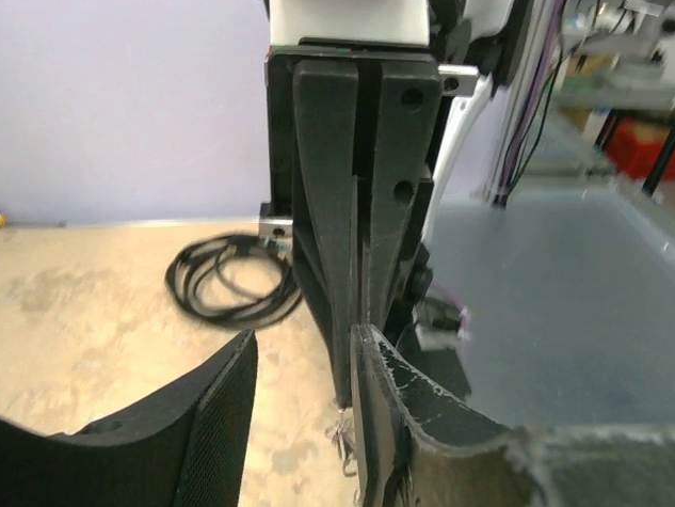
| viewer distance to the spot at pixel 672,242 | 735 millimetres |
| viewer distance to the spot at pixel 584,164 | 941 millimetres |
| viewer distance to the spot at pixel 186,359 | 536 millimetres |
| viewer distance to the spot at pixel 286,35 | 163 millimetres |
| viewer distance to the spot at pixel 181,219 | 795 millimetres |
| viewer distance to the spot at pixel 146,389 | 502 millimetres |
